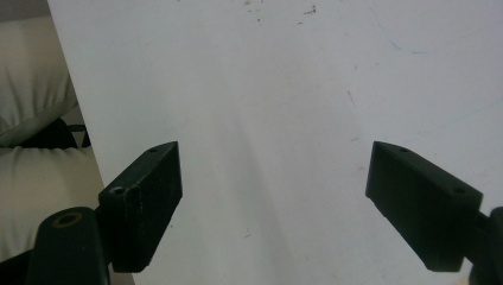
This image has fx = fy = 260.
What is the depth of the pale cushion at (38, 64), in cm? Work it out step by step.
Real size ≈ 18.2 cm
Edge pixels: (38, 18), (38, 131)
Apparent size = 131 - 18 = 113 px
Distance from the camera = focal length × real size / apparent size = 260 × 18.2 / 113 = 41.9 cm
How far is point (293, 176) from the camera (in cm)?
22.8
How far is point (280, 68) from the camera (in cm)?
24.6
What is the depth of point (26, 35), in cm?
38.5
